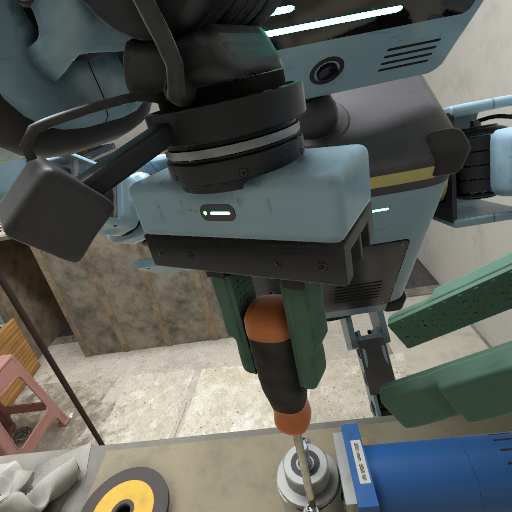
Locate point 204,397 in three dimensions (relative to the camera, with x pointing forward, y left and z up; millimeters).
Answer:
(1671, 239, -657)

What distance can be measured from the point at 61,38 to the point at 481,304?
0.733 ft

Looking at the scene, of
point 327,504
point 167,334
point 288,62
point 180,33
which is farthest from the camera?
point 167,334

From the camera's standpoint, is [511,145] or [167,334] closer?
[511,145]

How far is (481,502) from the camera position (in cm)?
29.3

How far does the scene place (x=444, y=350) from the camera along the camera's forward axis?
166.0 cm

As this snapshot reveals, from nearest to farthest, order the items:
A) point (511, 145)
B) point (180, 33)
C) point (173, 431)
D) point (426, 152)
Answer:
1. point (180, 33)
2. point (426, 152)
3. point (511, 145)
4. point (173, 431)

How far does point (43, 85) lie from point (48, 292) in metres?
2.569

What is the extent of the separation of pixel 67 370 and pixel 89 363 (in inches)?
4.79

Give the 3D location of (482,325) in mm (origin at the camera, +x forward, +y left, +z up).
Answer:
(1693, -1066, -327)

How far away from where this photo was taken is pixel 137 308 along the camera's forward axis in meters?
1.962

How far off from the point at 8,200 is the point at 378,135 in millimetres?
434

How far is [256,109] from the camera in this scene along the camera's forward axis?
130mm

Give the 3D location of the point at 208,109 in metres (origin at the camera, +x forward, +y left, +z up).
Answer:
(0.128, 0.017, 0.052)

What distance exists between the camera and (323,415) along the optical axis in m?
1.468

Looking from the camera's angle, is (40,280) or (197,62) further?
(40,280)

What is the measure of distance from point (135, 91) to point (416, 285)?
7.444 ft

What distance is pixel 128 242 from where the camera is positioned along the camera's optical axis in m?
0.555

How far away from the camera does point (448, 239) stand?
1.915m

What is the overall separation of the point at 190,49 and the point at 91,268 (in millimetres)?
1920

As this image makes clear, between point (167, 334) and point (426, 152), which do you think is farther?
point (167, 334)

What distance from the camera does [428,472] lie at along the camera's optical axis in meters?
0.304

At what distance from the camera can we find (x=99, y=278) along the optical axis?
188.5 centimetres
